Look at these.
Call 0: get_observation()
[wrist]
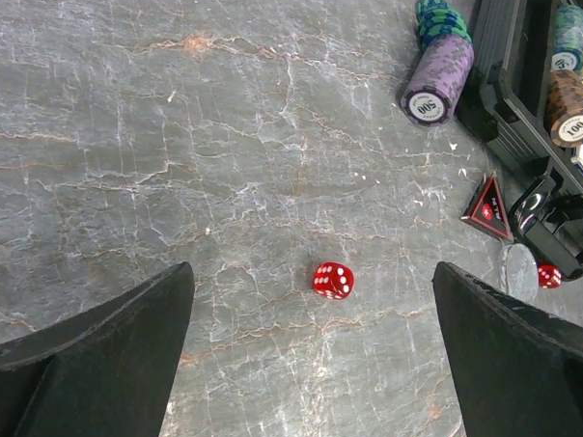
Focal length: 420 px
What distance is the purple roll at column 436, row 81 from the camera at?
around 29.8 cm
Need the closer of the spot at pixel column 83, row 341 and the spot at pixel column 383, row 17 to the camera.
the spot at pixel column 83, row 341
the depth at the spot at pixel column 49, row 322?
around 17.5 cm
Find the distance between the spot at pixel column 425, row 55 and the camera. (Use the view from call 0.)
around 32.6 cm
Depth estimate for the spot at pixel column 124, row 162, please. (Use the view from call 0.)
around 20.2 cm
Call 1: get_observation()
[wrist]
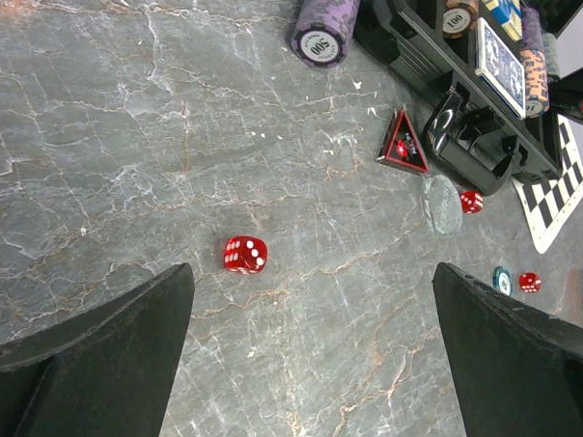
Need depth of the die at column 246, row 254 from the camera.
around 22.4 cm
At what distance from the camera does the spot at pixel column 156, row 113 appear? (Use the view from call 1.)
around 22.5 cm
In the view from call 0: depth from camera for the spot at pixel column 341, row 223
around 27.1 cm
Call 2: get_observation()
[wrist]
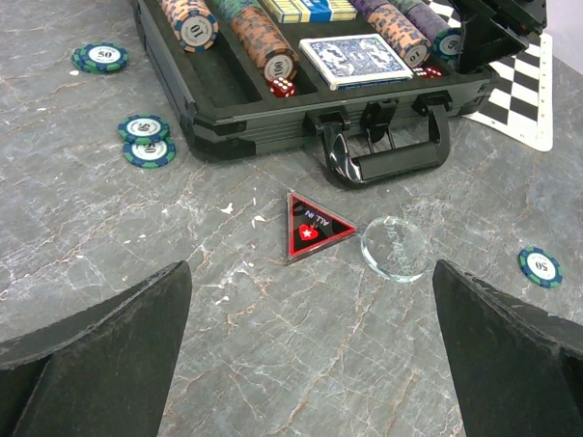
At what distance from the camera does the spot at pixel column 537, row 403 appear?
around 7.8 cm
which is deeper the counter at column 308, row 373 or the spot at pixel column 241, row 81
the spot at pixel column 241, row 81
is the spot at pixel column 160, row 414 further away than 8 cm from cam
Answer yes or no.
yes
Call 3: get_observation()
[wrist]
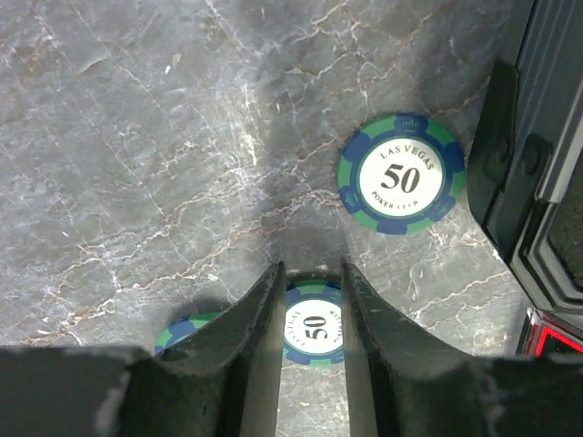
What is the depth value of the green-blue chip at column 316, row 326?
around 15.9 cm
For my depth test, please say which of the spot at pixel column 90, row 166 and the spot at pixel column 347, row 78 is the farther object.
the spot at pixel column 90, row 166
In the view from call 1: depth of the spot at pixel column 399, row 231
around 33.8 cm
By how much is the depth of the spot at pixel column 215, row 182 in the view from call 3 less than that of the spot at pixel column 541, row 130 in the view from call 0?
20.9 cm
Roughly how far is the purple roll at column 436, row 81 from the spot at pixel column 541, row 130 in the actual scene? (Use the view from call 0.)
around 12.6 cm
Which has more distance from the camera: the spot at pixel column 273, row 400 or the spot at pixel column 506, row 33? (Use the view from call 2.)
the spot at pixel column 506, row 33
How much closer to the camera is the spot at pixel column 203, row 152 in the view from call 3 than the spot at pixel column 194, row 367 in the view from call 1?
7.5 cm
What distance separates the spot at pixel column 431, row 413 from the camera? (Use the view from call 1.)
around 32.1 cm
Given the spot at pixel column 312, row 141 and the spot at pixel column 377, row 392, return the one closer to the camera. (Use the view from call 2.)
the spot at pixel column 377, row 392
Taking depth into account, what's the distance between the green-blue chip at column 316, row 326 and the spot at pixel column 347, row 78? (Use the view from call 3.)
around 9.1 cm
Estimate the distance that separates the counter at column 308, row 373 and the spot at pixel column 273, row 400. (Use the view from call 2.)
around 2.7 cm
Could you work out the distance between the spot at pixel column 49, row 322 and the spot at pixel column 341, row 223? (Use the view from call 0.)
around 16.7 cm
